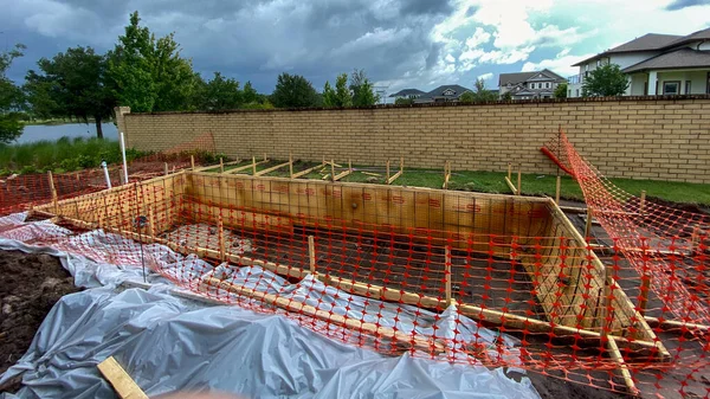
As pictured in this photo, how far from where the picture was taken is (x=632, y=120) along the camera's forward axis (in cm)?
885

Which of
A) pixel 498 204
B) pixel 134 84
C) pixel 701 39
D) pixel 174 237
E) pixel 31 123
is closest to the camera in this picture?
pixel 498 204

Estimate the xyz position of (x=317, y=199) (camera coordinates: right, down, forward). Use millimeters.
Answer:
(-756, 0, 7660)

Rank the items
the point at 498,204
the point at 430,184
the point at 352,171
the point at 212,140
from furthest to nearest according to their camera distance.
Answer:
the point at 212,140
the point at 352,171
the point at 430,184
the point at 498,204

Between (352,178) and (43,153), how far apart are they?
13.5m

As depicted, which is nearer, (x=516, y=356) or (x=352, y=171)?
(x=516, y=356)

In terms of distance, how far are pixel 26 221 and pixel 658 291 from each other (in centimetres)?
913

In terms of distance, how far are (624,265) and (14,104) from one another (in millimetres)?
26296

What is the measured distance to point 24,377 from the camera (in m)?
2.98

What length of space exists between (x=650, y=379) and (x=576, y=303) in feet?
4.25

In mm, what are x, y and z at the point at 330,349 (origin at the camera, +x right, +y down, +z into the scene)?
(-192, 1187, 2984)

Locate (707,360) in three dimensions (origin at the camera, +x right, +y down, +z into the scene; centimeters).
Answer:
(283, 129, 304)

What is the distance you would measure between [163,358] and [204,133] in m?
13.8

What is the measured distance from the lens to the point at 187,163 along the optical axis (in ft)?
45.3

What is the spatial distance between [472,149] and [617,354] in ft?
27.1

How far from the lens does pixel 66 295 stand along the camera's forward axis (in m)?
3.77

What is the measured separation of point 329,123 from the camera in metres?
12.7

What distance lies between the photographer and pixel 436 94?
252 ft

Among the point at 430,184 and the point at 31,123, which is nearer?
the point at 430,184

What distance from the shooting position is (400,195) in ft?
22.5

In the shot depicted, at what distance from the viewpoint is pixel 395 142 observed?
11781 mm

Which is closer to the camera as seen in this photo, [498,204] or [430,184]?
[498,204]

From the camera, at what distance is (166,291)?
3.96m
